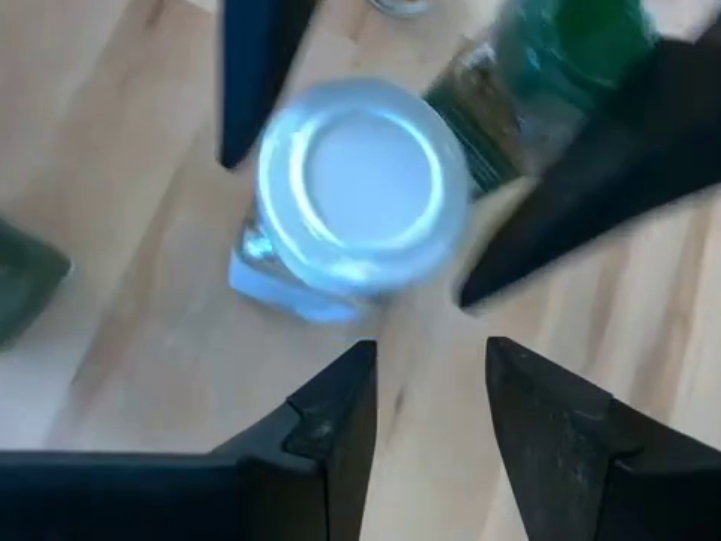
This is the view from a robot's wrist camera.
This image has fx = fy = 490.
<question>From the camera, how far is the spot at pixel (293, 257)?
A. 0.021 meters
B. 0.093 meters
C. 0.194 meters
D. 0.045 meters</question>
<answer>B</answer>
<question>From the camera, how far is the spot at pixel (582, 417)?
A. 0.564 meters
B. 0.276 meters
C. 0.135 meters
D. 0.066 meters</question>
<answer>D</answer>
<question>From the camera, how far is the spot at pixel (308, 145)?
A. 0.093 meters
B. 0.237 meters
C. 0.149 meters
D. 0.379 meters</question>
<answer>A</answer>
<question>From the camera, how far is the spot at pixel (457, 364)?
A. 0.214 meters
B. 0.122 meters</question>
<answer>A</answer>
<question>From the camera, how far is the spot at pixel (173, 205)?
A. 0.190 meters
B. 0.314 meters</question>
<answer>A</answer>
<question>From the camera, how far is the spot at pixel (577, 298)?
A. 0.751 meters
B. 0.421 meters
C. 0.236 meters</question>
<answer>C</answer>
